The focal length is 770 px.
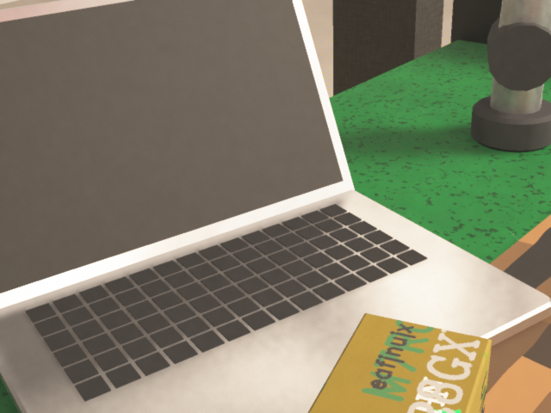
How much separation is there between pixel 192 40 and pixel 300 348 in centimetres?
27.0

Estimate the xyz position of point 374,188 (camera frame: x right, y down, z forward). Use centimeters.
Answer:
(9.1, -1.6, 70.5)

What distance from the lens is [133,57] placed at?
587 millimetres

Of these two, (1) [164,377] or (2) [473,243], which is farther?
(2) [473,243]

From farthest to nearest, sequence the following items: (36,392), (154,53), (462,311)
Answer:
1. (154,53)
2. (462,311)
3. (36,392)

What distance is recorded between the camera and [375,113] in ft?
2.893

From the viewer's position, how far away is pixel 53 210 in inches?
21.67

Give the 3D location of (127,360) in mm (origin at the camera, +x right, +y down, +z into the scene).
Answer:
(-90, 94, 473)

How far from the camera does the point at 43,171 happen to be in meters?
0.549

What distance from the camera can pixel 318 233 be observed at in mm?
603

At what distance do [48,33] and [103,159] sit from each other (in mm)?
99

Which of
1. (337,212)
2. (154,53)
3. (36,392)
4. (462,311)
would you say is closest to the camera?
(36,392)

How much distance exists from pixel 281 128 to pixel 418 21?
1.118m

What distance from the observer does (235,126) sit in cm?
62.4

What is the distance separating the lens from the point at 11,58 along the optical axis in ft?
1.785

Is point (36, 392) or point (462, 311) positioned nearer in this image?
point (36, 392)

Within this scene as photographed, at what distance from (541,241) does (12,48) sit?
1.384 ft

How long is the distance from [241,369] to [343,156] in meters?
0.267

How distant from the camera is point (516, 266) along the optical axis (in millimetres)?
574

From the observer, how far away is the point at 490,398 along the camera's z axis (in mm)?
446

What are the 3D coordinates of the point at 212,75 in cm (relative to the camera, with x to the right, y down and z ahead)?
(-5.1, -10.5, 61.7)

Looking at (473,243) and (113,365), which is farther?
(473,243)

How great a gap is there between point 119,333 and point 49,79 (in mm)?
193
